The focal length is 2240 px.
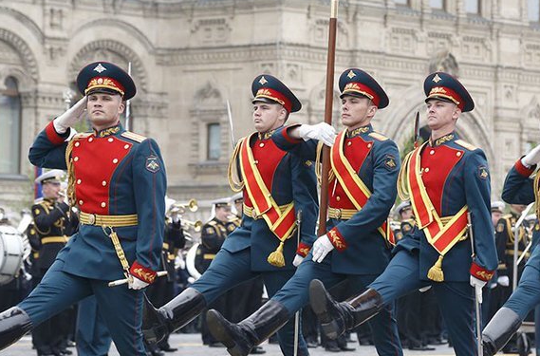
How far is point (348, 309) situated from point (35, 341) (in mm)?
9960

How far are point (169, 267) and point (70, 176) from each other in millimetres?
14212

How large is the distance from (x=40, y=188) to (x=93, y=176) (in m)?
16.8

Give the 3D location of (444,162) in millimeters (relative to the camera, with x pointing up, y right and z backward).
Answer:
(85, 979, -12533)

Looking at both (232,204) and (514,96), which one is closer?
(232,204)

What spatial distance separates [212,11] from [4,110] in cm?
527

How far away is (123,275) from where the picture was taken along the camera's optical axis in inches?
460

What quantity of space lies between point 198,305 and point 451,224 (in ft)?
4.85

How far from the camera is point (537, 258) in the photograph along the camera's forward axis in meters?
13.5

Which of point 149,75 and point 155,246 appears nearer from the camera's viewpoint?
point 155,246

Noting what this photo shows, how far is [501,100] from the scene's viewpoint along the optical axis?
174ft

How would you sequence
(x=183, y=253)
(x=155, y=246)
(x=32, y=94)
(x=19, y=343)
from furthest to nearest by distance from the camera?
(x=32, y=94), (x=183, y=253), (x=19, y=343), (x=155, y=246)

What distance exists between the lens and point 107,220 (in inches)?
463

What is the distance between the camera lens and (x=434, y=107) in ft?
41.2

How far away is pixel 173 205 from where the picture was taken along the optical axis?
25682 millimetres

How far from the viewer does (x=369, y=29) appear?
50.3m

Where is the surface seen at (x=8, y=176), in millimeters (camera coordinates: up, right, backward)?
(42, -5403, -46513)

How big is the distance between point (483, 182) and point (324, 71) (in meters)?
35.9

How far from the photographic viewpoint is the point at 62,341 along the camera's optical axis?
21.6 m

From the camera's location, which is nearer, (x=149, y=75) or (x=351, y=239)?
(x=351, y=239)

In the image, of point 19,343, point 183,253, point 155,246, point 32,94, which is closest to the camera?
point 155,246

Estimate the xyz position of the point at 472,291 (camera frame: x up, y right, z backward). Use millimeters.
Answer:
(-639, 1132, -12529)

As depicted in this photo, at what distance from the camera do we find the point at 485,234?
12.4 m
